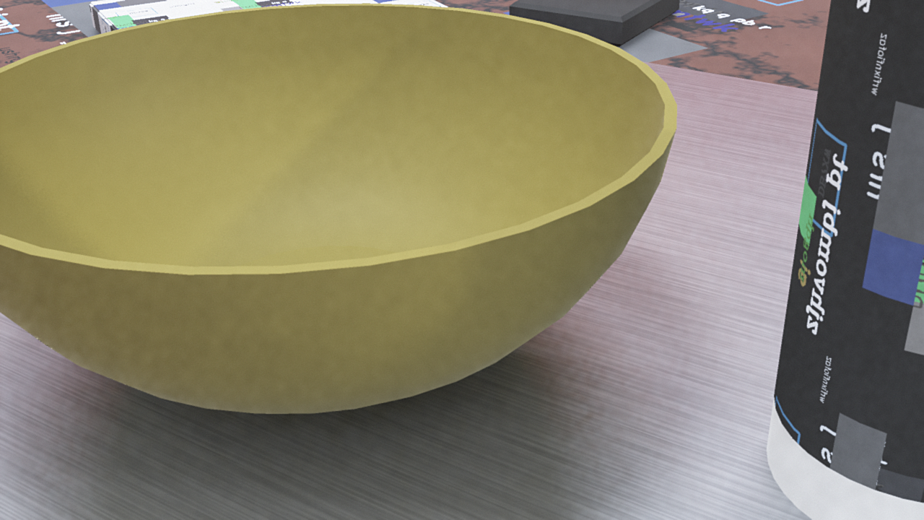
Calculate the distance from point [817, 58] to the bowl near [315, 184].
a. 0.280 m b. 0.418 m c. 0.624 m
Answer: a. 0.280 m
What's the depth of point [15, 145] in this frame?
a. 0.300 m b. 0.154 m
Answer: a. 0.300 m
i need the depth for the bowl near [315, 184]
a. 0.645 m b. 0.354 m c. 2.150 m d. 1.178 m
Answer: b. 0.354 m
